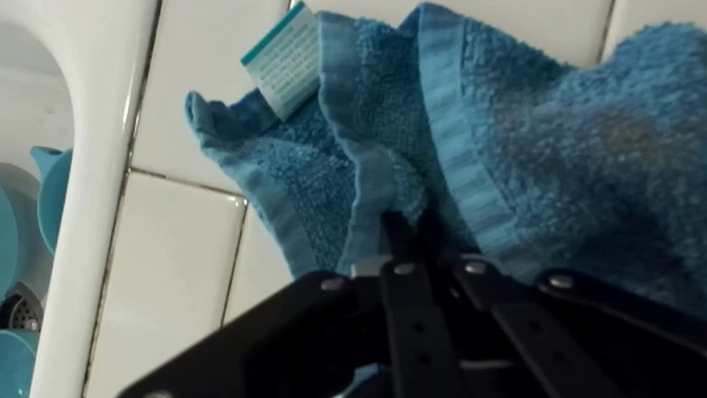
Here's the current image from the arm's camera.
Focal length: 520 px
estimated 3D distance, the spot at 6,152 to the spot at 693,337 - 20.9 in.
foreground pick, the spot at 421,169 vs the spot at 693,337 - The spot at 693,337.
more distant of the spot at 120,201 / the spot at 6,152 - The spot at 6,152.
